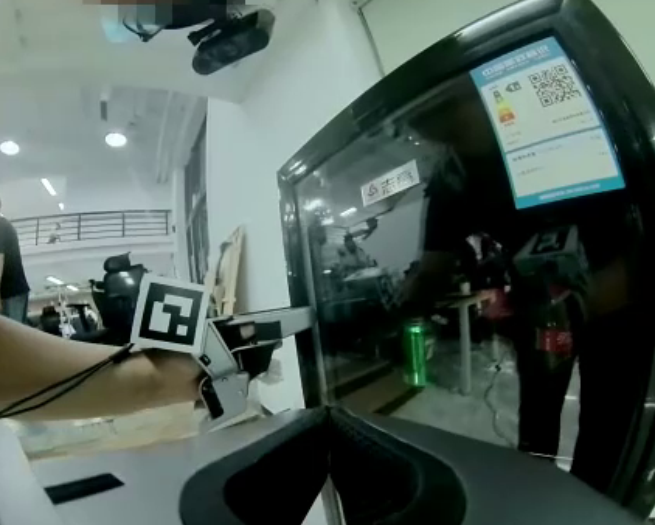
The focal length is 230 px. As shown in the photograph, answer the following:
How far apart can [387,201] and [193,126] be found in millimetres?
6161

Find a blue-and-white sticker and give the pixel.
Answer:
[542,123]

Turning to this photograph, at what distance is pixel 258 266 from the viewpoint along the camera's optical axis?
5.536 ft

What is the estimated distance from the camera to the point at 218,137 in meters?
2.51

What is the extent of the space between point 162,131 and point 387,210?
667.8 centimetres

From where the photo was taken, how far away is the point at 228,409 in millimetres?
193

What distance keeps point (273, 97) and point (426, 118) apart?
71.46 inches

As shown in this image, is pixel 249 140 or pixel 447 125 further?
pixel 249 140

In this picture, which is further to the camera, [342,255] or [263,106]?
[263,106]

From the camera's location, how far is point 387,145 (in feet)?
0.68

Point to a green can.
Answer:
(418, 356)

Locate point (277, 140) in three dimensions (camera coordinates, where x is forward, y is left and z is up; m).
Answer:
(1.489, 0.335, 0.818)

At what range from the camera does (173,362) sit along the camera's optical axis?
0.18 meters

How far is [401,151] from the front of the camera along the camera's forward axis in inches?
7.74

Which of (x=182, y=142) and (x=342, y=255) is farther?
(x=182, y=142)

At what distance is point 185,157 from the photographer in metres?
5.50

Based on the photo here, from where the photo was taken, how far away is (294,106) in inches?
52.98

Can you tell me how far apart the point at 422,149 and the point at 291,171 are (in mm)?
187

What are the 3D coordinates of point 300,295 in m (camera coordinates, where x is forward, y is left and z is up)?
(0.309, 0.037, -0.044)
